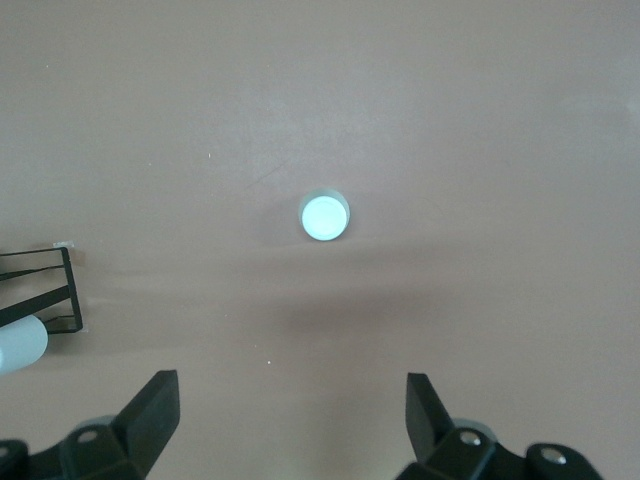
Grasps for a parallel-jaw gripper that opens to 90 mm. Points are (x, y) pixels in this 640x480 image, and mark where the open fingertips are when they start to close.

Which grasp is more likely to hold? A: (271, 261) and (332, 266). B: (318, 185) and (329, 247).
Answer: B

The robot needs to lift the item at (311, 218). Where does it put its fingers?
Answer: [[296, 219], [352, 214]]

